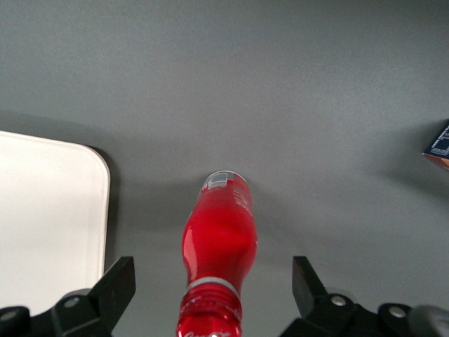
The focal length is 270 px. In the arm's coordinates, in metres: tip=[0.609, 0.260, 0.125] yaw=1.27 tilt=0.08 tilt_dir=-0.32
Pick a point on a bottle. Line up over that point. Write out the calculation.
Bottle: at (219, 245)
Where the gripper would land: (210, 261)
Offset right in the picture: about 0.005 m
Offset up in the picture: about 0.010 m
Picture right, in the arm's axes = (cos(yaw), sin(yaw)) = (cos(1.27), sin(1.27)) = (0.296, 0.955)
Picture up, in the arm's axes = (-sin(yaw), cos(yaw)) = (-0.955, 0.296)
Move = offset right * picture right + offset up * picture up = 0.005 * (0.296, 0.955) + 0.010 * (-0.955, 0.296) = (-0.008, 0.008) m
Target = tip + move = (0.609, 0.260) + (-0.008, 0.008) = (0.601, 0.268) m
Length of the move = sqrt((-0.008)^2 + 0.008^2) = 0.011 m
Lined up before the move (within 0.02 m)? 0.011 < 0.02, so yes
